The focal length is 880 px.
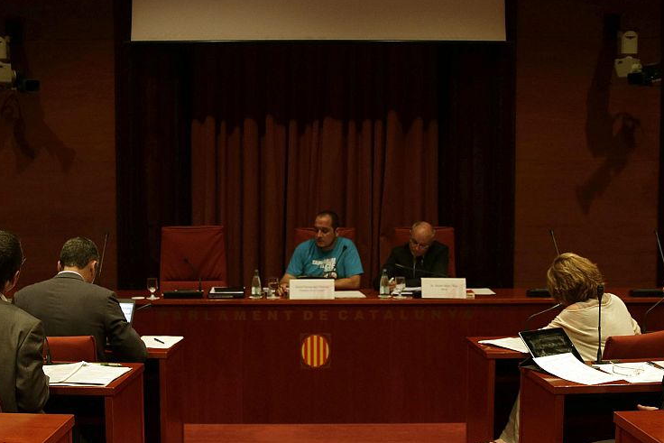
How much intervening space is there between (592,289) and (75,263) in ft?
6.85

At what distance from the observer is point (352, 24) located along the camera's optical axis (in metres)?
6.57

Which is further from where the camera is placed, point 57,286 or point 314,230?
point 314,230

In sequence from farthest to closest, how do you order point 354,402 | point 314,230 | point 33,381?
point 314,230
point 354,402
point 33,381

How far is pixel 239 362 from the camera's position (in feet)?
16.3

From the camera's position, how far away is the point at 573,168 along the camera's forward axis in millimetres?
6626

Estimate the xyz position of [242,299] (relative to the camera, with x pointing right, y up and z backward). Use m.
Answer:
(-0.51, -0.44, -5.01)

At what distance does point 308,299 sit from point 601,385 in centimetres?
234

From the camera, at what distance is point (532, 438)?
10.2ft

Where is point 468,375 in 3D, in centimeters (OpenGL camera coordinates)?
(62, -71, -405)

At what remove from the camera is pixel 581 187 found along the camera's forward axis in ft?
21.7

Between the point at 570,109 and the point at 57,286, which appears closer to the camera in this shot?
the point at 57,286

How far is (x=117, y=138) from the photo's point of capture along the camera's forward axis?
6.50 m

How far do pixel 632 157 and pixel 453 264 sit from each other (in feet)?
5.33

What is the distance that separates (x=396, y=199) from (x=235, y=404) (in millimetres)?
2774

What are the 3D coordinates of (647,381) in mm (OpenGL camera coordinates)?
(1016, -518, -2883)

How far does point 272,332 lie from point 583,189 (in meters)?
2.88

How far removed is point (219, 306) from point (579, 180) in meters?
3.08

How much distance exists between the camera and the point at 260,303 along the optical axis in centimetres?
493

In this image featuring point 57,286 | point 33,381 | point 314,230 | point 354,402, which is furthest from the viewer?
point 314,230

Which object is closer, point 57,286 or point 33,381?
point 33,381

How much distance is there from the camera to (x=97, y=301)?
10.9ft

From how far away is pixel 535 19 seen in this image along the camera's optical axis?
6.57 meters
